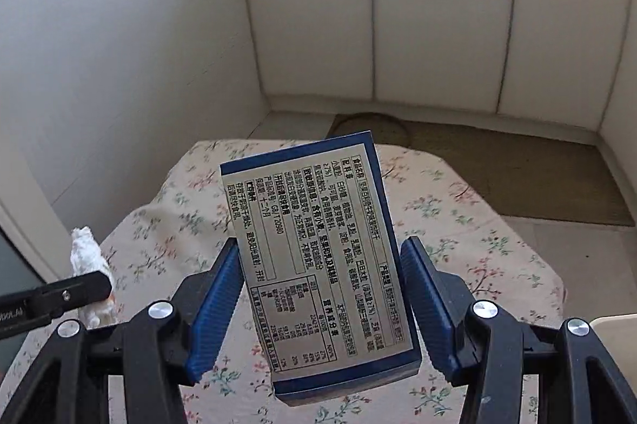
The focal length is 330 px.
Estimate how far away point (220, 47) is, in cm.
89.2
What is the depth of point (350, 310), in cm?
10.6
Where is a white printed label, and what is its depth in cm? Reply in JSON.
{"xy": [316, 255], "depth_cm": 11.1}
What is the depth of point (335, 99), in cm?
112.8
